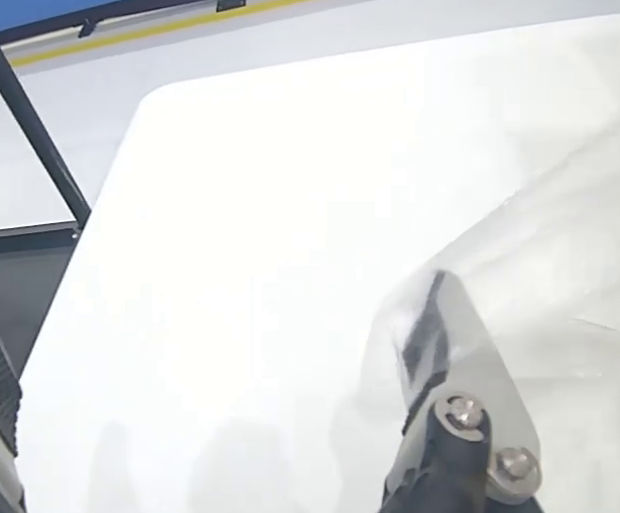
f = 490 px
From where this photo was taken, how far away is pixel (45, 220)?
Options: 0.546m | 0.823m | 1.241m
1.241m
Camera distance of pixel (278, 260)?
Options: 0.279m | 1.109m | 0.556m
0.279m
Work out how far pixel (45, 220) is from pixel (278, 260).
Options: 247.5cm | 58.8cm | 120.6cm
120.6cm
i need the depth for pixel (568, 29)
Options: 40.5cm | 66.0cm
40.5cm
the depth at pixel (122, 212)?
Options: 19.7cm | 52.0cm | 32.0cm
32.0cm
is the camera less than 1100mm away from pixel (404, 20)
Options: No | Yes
No
